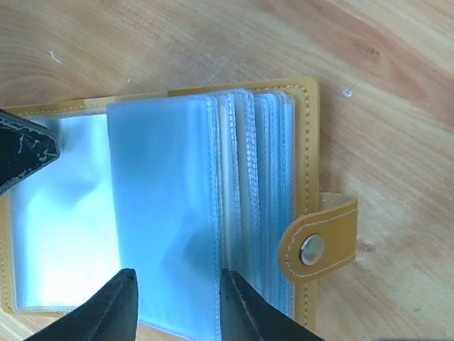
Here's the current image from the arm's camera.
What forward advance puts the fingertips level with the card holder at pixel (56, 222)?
5.2 centimetres
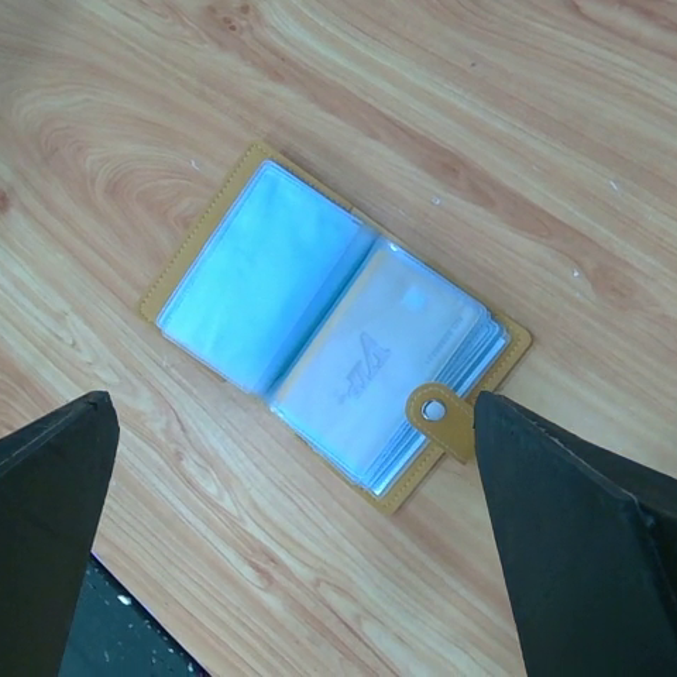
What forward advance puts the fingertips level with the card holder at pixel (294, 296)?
11.1 centimetres
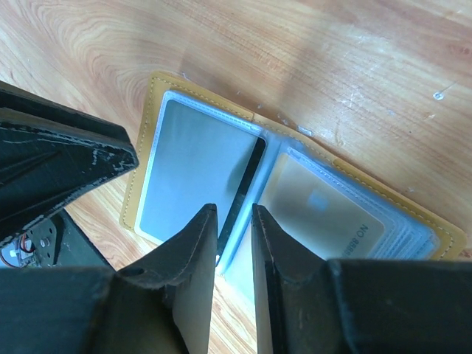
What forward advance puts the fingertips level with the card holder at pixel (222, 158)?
2.5 centimetres
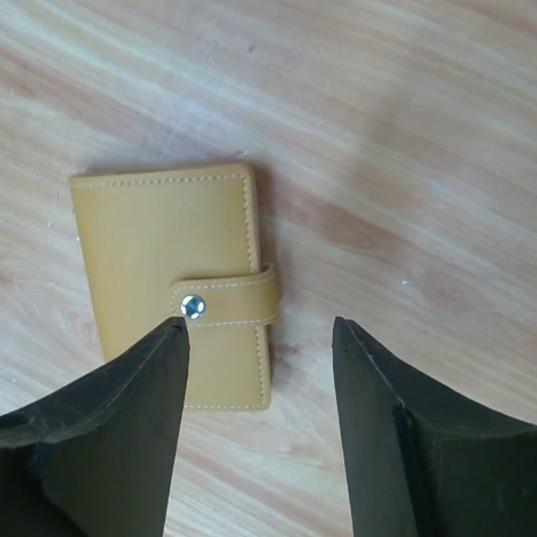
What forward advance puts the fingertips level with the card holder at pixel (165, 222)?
5.5 centimetres
